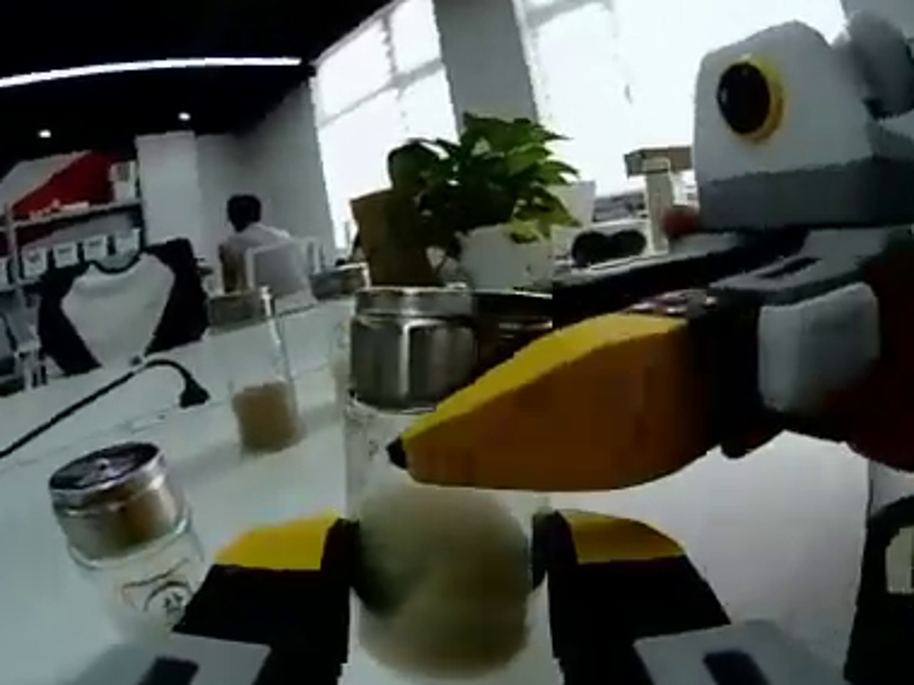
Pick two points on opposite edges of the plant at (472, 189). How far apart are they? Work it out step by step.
Real span ≈ 30.2 cm
Edges: (416, 216), (551, 153)
Apparent span = √((551 - 416)² + (216 - 153)²) = 149 px
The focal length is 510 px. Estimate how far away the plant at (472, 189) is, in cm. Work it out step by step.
Depth = focal length × real span / apparent span = 510 × 30.2 / 149 = 103.4 cm
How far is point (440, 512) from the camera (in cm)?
9.1
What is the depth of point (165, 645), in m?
0.054
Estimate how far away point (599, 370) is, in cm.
7.1
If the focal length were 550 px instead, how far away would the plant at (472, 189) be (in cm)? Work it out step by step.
Depth = focal length × real span / apparent span = 550 × 30.2 / 149 = 111.5 cm
